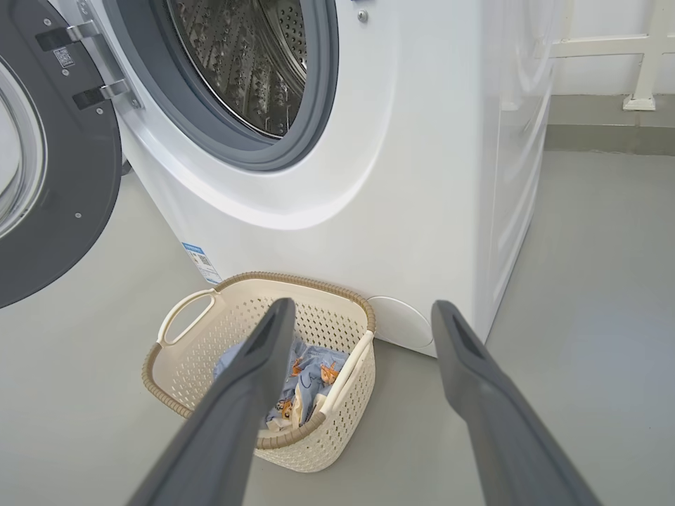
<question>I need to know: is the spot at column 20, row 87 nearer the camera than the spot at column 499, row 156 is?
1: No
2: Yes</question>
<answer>1</answer>
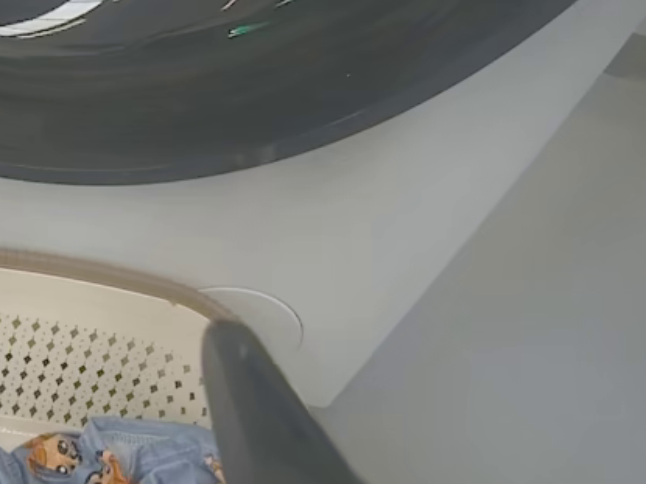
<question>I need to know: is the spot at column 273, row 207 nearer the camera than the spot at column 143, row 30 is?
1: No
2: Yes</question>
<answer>1</answer>
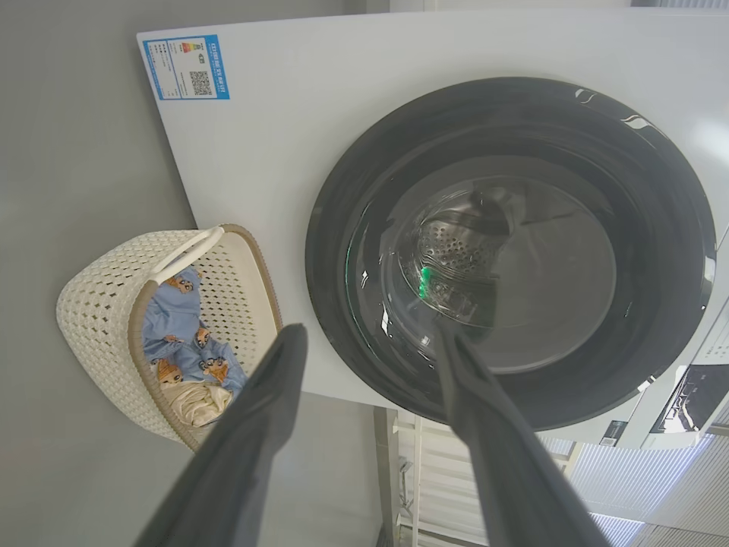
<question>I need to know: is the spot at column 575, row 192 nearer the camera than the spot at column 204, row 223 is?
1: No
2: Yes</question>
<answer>2</answer>
